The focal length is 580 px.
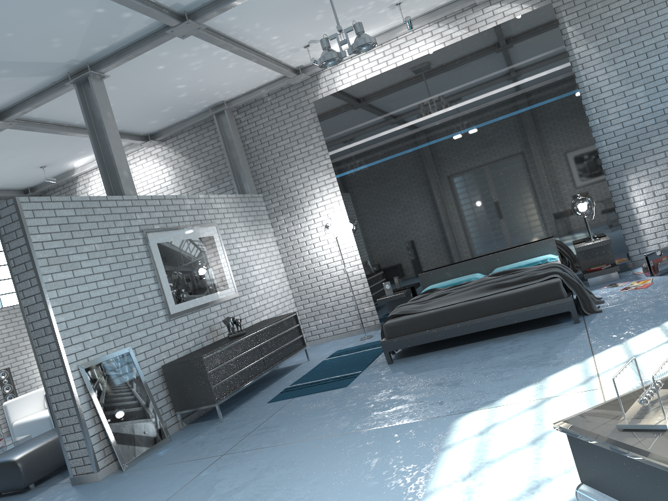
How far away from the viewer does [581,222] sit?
7406 mm

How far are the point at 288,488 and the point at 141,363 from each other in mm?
2806

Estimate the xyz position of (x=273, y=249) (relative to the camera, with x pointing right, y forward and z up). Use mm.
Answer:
(-936, 8928, 20)

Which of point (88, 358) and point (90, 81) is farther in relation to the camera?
point (90, 81)

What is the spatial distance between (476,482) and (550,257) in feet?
15.6

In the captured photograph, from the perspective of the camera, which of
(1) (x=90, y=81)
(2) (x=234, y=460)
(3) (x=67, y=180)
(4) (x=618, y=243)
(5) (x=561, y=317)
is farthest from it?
(3) (x=67, y=180)

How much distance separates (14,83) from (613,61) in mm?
6989

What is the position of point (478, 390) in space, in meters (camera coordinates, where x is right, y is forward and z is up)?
(1.05, 4.23, -1.02)

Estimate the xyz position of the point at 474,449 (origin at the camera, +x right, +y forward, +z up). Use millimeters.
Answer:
(771, 3195, -1096)

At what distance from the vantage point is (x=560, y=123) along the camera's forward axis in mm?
7374

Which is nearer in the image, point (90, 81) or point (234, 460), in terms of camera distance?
point (234, 460)

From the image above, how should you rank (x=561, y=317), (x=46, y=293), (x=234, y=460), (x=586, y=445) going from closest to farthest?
(x=586, y=445)
(x=234, y=460)
(x=46, y=293)
(x=561, y=317)

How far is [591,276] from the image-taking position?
22.8ft

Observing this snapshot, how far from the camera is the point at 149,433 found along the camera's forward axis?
5.37 m

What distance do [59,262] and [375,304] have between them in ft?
14.9

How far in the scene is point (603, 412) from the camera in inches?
52.7

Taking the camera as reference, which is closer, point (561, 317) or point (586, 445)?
point (586, 445)

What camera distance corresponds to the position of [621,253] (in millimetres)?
7275

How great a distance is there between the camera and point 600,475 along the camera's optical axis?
1.28m

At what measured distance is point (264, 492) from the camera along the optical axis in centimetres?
349

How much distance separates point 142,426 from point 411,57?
584cm

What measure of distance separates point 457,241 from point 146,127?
5054mm

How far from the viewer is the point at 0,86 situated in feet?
20.3
